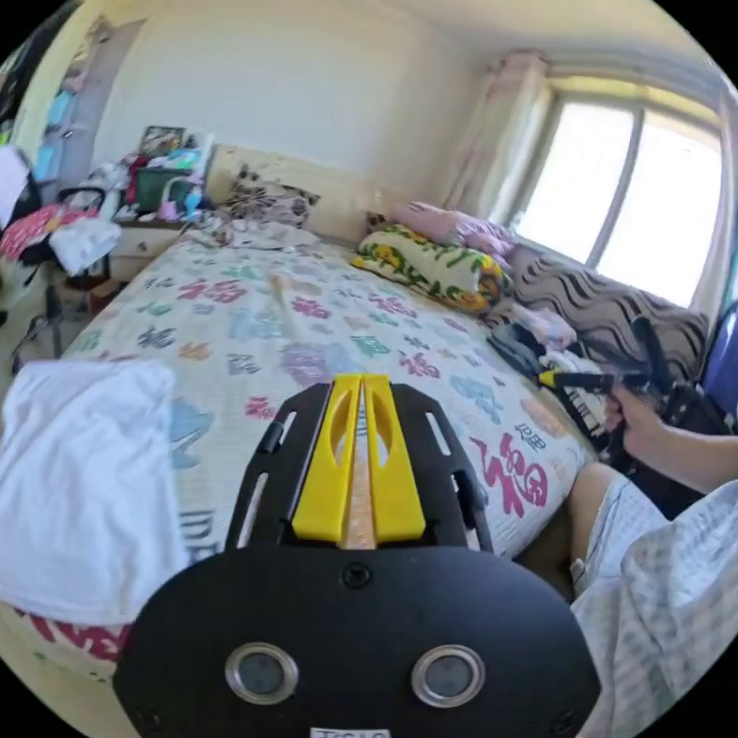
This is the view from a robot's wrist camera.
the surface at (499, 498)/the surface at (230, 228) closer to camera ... The surface at (499, 498)
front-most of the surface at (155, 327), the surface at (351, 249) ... The surface at (155, 327)
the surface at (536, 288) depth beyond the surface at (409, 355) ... 20.0 inches
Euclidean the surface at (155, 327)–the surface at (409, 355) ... 25.0 inches
